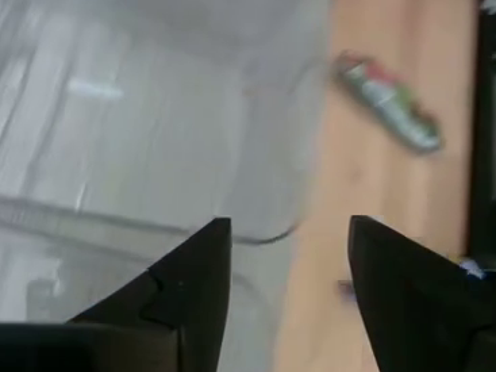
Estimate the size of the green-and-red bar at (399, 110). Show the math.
True size: about 12.8 cm
Opposite edges: (340, 54), (438, 148)
Size in the image = sqrt((438 - 340)^2 + (148 - 54)^2) = 136 px
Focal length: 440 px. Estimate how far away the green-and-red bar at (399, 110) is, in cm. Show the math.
Depth = focal length * true size / size in the image = 440 * 12.8 / 136 = 41.4 cm
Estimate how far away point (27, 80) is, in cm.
32.1
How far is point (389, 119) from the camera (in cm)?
40.5
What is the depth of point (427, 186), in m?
0.418
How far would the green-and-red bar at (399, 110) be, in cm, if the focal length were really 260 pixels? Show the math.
Depth = focal length * true size / size in the image = 260 * 12.8 / 136 = 24.5 cm
